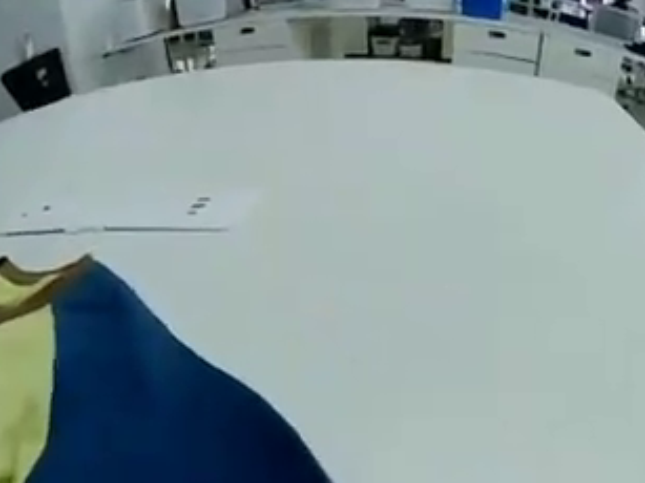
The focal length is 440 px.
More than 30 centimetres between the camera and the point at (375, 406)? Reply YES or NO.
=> NO
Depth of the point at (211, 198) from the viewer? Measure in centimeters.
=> 36.8 centimetres
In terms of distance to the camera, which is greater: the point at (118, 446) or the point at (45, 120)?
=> The point at (45, 120)
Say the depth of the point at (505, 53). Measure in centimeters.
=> 176.0 centimetres
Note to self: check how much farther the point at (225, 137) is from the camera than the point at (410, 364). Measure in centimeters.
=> 28.9 centimetres
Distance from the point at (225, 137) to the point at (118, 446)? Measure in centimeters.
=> 39.1 centimetres
